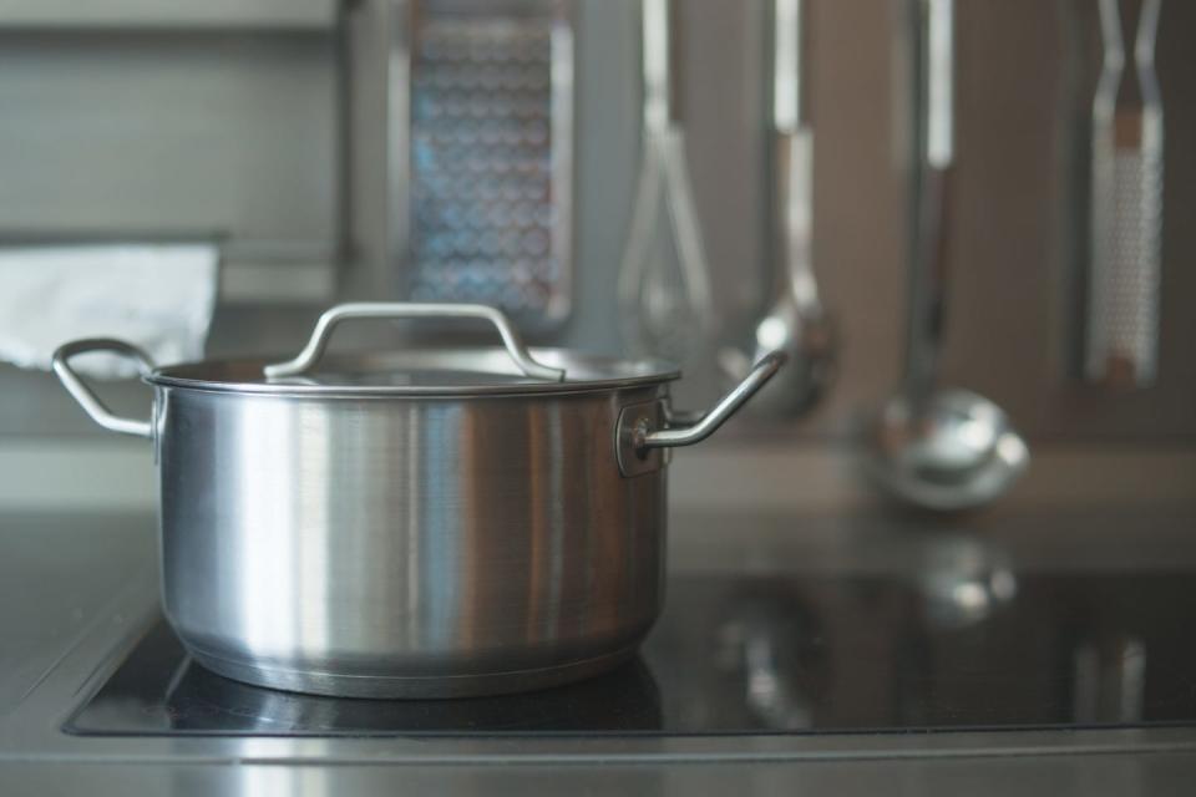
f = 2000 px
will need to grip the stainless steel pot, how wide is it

189 millimeters

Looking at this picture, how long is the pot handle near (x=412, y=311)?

118 millimeters

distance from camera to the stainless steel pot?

744 millimeters

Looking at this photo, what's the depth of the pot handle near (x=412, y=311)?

795 millimeters

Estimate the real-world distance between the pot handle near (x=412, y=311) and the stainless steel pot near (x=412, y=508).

91 millimeters

